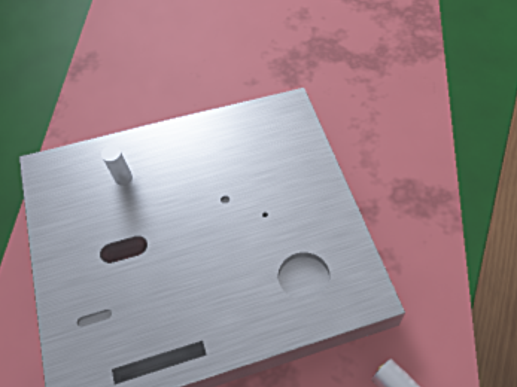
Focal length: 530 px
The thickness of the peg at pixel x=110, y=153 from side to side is 1.3 cm.
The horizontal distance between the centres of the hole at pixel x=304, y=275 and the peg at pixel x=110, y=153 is 14.8 cm.
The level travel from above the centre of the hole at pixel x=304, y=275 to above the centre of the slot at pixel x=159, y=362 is 10.3 cm.
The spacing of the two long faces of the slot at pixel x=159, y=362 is 1.0 cm.
